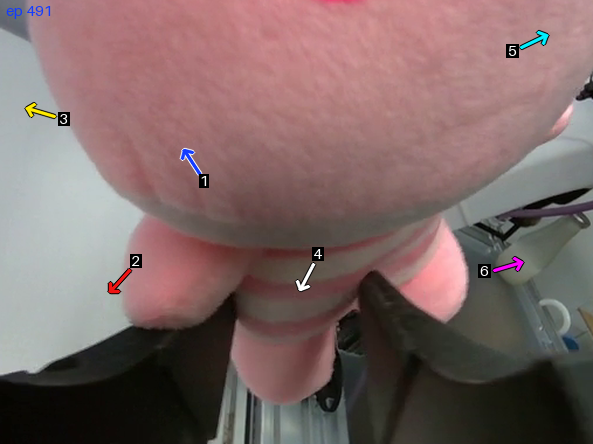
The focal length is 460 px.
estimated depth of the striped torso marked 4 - 5 inches.
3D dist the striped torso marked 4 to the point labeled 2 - 12 inches.
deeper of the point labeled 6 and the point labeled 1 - The point labeled 6.
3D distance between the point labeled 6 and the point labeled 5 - 32 inches.
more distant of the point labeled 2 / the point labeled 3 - The point labeled 3.
